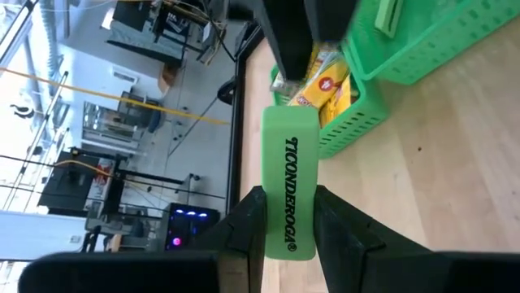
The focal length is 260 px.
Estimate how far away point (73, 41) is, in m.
4.608
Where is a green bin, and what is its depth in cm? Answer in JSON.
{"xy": [443, 25], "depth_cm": 17.5}
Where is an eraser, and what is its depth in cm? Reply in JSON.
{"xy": [289, 122], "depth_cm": 9.6}
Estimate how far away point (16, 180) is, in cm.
378.2
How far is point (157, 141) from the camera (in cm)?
513.4
